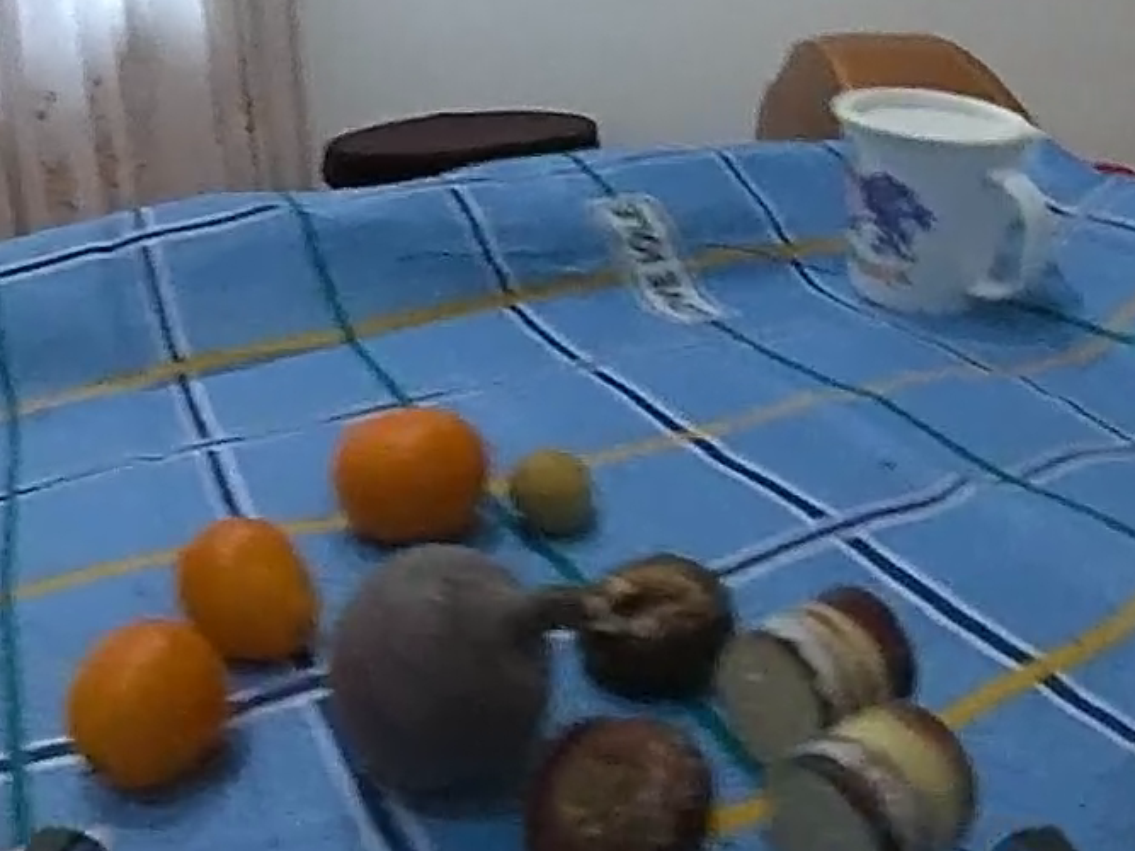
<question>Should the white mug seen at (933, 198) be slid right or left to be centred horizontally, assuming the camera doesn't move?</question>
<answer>Left.</answer>
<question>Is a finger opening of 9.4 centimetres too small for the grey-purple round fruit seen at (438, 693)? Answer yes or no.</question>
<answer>No.</answer>
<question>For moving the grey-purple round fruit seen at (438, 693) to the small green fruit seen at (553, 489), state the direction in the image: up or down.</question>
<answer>Up.</answer>
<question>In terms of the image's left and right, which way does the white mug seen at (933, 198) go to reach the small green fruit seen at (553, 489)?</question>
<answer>Left.</answer>
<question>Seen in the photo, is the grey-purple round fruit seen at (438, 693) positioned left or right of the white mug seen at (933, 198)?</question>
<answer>Left.</answer>
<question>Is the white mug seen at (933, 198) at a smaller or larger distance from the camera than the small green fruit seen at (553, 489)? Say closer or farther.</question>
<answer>Farther.</answer>
